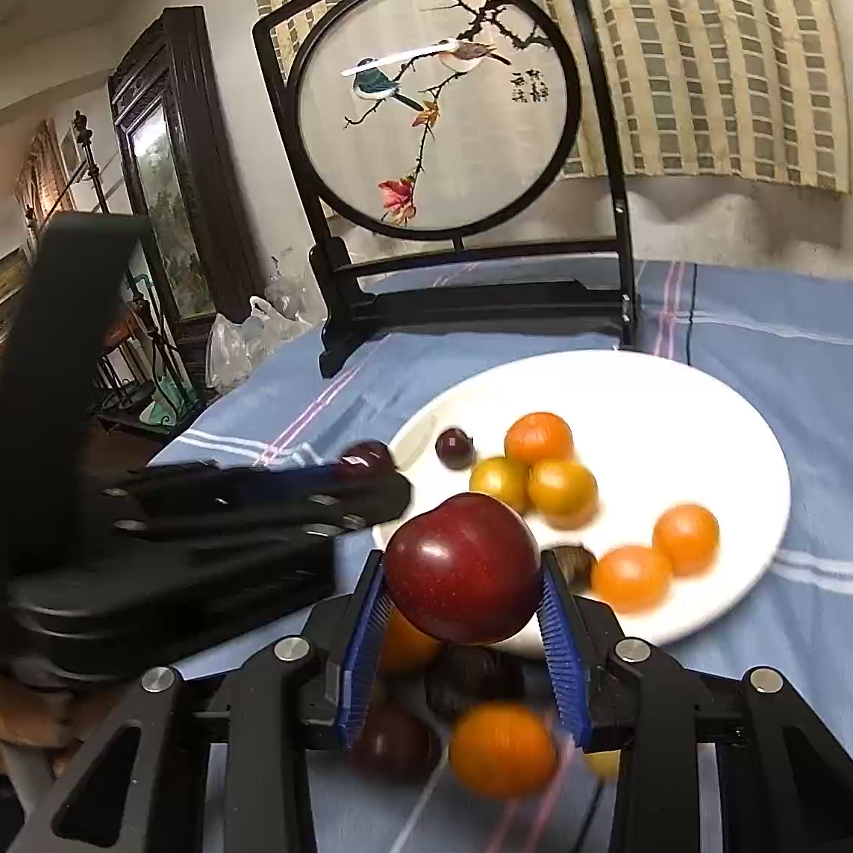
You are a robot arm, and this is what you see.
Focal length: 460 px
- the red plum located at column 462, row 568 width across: 3.6 centimeters
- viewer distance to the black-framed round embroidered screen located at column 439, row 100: 34.9 centimeters
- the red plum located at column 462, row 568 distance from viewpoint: 9.8 centimeters
